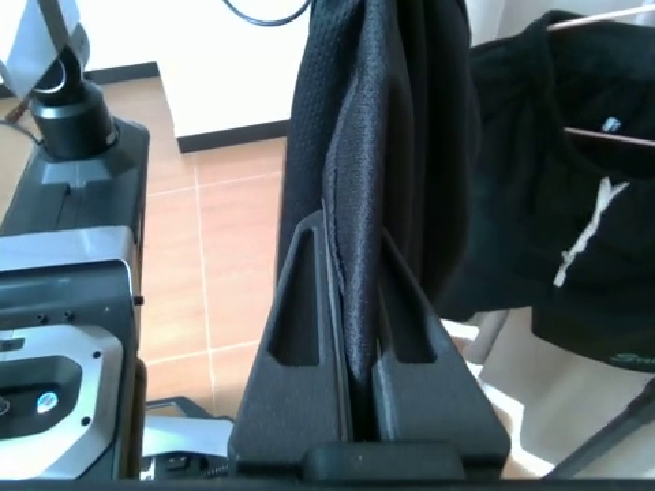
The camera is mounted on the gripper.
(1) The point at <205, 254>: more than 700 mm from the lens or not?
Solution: Yes
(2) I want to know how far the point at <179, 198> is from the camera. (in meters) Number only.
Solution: 1.79
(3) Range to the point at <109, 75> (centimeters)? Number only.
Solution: 229
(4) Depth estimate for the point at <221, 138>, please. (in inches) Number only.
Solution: 79
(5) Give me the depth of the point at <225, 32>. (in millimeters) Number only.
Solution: 1715
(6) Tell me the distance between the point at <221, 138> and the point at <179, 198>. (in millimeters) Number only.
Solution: 395
